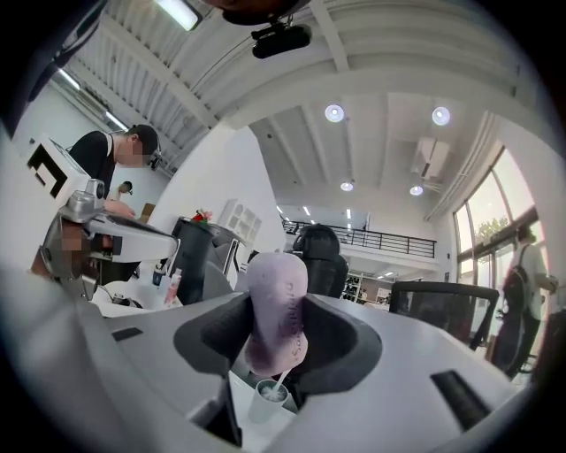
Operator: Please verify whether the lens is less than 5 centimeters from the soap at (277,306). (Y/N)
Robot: N
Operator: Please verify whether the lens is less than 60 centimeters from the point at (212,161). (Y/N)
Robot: N
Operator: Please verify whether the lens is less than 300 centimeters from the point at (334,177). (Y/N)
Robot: N
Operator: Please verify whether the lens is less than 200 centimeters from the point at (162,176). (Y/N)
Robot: N
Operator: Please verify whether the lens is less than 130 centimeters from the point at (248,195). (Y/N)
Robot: N
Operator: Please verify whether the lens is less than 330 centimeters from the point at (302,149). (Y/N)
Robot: N
